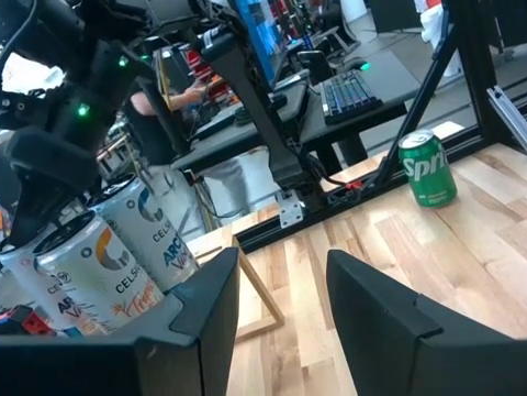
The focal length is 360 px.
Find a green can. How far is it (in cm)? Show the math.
Position in the image: (422, 154)
Endpoints: (414, 132), (440, 206)
Span in pixels = √((440 − 414)² + (206 − 132)²) = 78 px
True span ≈ 13.0 cm
Distance from the camera = focal length × true span / span in pixels = 360 × 13.0 / 78 = 60.0 cm
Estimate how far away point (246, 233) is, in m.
0.819
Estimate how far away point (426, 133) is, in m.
0.570
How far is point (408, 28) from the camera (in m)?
4.053
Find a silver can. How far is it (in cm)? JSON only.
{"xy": [83, 254], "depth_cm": 26.2}
